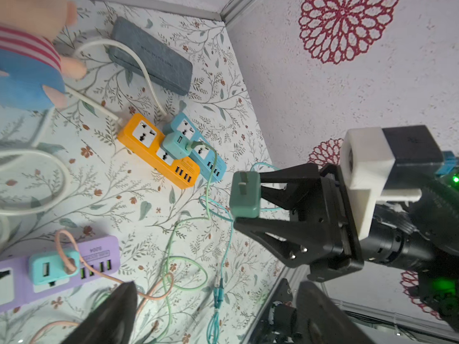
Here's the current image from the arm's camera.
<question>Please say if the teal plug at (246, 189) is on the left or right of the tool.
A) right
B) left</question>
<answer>A</answer>
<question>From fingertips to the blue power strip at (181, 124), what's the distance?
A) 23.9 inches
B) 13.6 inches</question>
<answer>B</answer>
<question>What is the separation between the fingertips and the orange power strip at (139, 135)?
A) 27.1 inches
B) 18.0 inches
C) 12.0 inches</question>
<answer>C</answer>
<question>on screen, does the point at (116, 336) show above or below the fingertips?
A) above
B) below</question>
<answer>B</answer>
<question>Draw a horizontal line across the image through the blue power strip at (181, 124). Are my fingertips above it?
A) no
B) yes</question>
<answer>A</answer>
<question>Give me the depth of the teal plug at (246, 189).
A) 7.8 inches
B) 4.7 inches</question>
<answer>A</answer>
